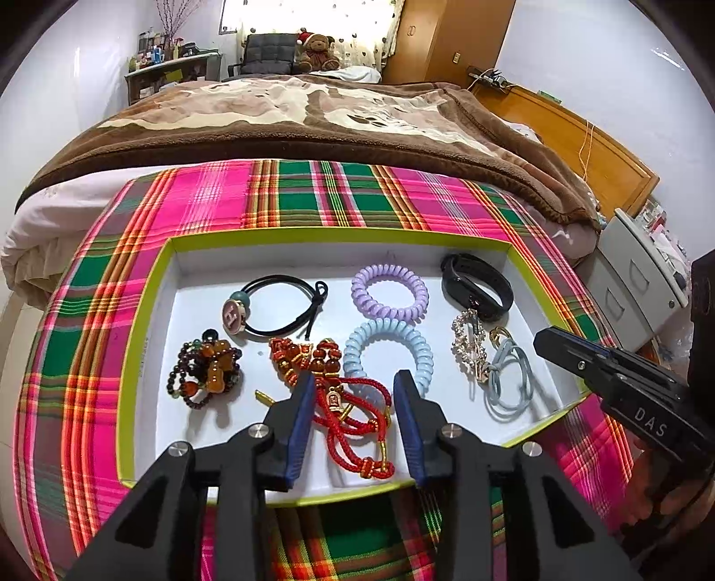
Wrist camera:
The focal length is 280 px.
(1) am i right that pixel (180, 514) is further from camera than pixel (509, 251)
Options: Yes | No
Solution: No
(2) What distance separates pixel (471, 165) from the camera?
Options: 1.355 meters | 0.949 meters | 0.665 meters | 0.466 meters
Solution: 0.466 meters
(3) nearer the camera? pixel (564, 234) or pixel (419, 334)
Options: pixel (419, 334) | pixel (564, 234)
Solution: pixel (419, 334)
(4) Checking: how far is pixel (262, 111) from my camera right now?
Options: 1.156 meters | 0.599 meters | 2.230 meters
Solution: 0.599 meters
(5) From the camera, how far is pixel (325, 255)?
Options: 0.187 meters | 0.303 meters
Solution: 0.187 meters
